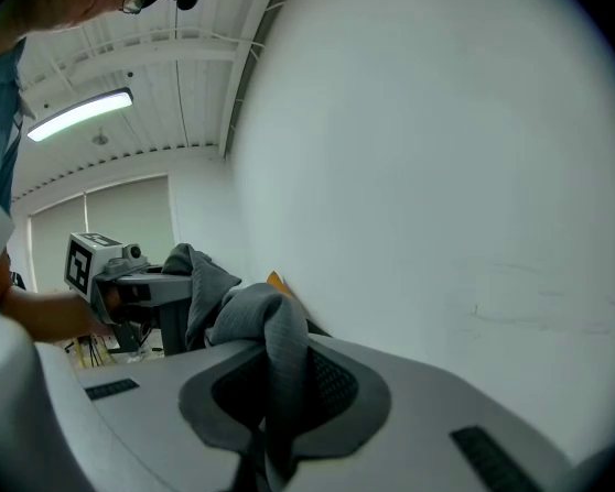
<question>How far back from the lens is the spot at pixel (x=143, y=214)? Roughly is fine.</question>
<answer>~2.0 m.</answer>
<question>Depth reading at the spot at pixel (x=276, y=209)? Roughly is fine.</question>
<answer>~1.1 m.</answer>
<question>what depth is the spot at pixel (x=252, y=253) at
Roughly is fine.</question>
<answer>~2.0 m.</answer>
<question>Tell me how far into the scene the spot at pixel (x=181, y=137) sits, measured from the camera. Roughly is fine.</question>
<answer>~1.9 m.</answer>
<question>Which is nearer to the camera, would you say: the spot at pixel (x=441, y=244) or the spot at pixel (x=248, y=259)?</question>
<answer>The spot at pixel (x=441, y=244).</answer>
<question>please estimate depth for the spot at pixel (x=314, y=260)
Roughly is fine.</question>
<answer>~0.8 m.</answer>
